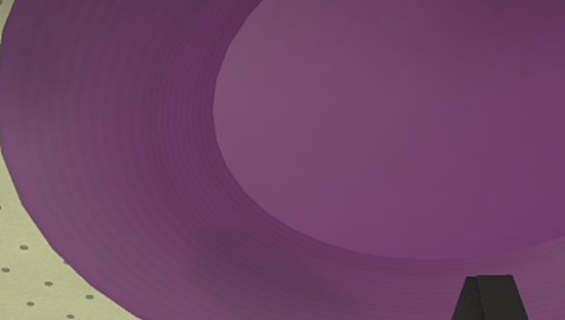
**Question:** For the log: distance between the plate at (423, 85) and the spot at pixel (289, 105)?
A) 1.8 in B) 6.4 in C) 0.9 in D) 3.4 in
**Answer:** C) 0.9 in

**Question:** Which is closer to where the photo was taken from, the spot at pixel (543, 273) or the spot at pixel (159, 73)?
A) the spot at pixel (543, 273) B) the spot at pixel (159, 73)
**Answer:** B) the spot at pixel (159, 73)

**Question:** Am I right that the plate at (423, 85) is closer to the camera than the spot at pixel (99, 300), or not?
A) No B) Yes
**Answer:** B) Yes

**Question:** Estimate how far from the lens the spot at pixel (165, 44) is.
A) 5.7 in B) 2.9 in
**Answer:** A) 5.7 in

